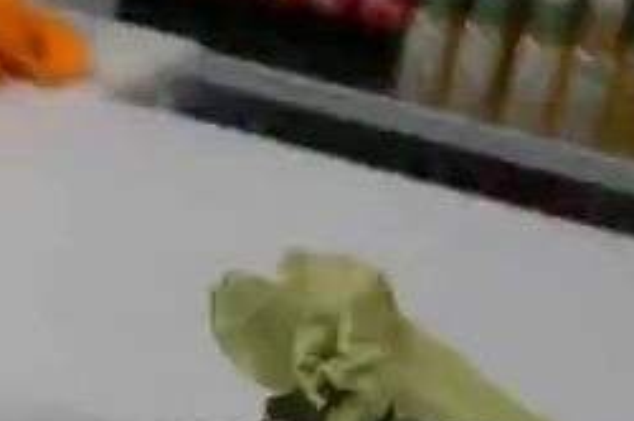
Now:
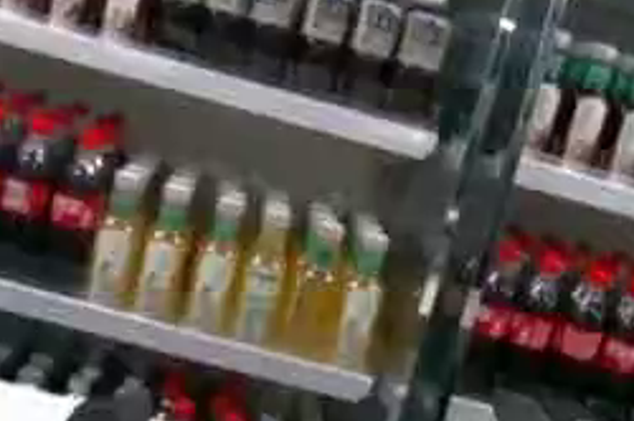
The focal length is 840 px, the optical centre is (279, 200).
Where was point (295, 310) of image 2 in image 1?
[626, 109]
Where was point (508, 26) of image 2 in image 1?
out of view
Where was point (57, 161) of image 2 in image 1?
out of view
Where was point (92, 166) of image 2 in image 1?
out of view
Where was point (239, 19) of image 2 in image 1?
out of view
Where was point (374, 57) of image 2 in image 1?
out of view
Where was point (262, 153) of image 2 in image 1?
out of view
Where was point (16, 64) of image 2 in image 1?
out of view
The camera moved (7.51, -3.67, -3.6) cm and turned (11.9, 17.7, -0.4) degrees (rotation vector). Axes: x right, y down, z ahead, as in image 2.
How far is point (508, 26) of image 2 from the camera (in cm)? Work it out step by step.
Match in image 1: out of view, so can't triangulate
Depth by eye ≈ 106.6 cm
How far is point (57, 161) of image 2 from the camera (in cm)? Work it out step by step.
Match in image 1: out of view, so can't triangulate
Depth by eye ≈ 116.6 cm
